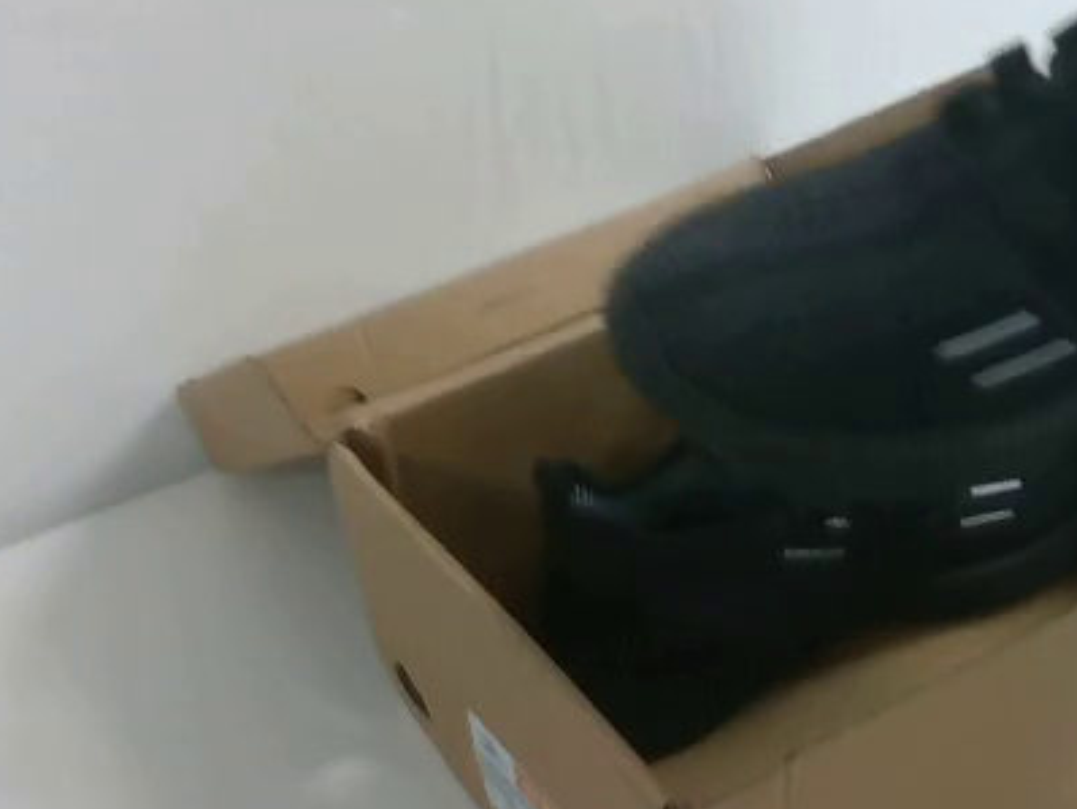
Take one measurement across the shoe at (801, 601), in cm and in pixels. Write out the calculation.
Actual size ≈ 19.2 cm
Edges: (541, 607), (1026, 597)
Size in the image = √((1026 − 541)² + (607 − 597)²) = 485 px
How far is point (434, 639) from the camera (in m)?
0.55
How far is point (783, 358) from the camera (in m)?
0.42
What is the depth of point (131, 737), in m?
0.64
